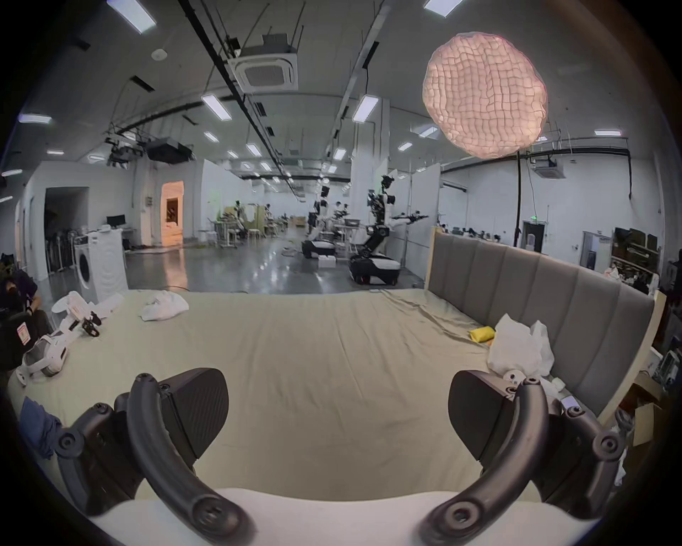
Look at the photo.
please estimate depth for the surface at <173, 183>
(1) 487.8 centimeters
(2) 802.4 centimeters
1

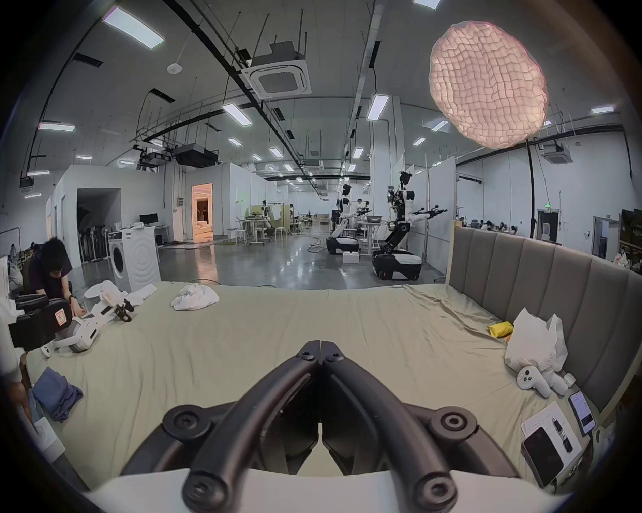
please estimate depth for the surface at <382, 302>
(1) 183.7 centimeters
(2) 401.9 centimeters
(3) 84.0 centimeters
3

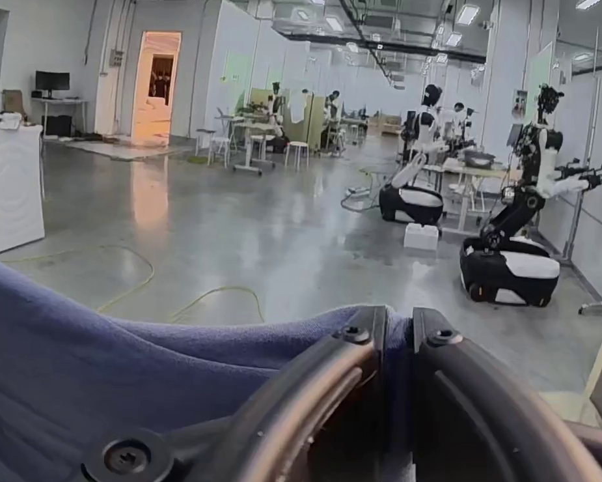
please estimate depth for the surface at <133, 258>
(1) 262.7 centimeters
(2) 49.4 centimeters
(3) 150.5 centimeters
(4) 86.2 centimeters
1

